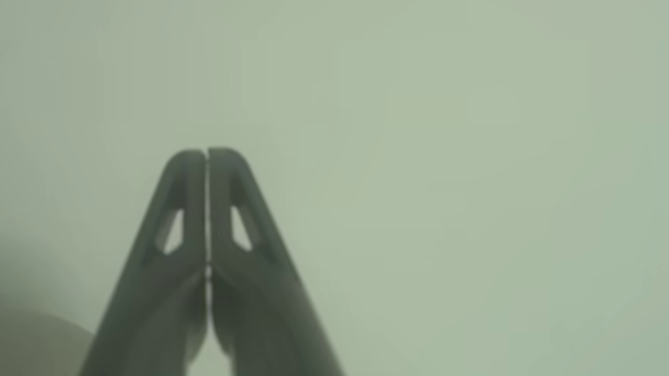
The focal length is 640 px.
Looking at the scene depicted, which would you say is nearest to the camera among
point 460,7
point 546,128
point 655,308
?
point 460,7

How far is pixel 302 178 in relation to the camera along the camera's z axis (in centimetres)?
80.2

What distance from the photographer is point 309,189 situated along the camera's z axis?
81.4 centimetres

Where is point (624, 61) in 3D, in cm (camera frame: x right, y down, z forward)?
(31.5, -14.1, 74.5)

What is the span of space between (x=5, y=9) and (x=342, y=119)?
400 millimetres

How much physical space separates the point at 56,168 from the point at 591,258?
2.326ft

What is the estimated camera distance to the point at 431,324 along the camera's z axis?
97.9 cm

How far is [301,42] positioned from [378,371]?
571 millimetres

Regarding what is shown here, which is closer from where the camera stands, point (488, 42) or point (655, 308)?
point (488, 42)

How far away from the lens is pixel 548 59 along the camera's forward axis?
73.3 centimetres

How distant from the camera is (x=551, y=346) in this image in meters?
1.023

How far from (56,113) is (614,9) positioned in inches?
24.71

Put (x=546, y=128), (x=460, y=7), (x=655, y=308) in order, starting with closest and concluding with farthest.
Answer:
(x=460, y=7) < (x=546, y=128) < (x=655, y=308)

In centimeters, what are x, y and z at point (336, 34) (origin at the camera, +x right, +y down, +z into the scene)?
(0.4, -16.7, 68.9)

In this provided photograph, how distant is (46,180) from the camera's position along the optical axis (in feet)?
2.520

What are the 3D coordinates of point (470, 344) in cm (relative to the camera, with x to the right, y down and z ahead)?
(19.6, 22.6, 101.2)

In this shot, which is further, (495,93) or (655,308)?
(655,308)

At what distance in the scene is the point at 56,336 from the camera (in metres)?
0.732

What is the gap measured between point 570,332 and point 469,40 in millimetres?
508

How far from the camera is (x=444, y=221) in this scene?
2.830ft

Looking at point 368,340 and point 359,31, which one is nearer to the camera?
point 359,31

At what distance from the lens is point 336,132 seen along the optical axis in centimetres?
76.5

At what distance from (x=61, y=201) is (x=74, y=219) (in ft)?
0.110
